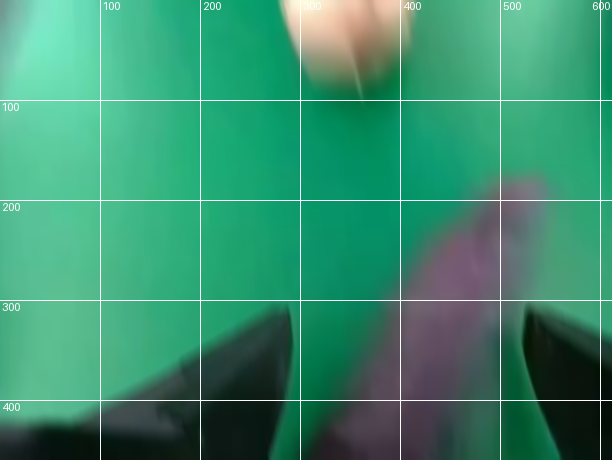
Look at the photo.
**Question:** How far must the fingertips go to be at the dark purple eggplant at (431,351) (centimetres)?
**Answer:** 1.3 cm

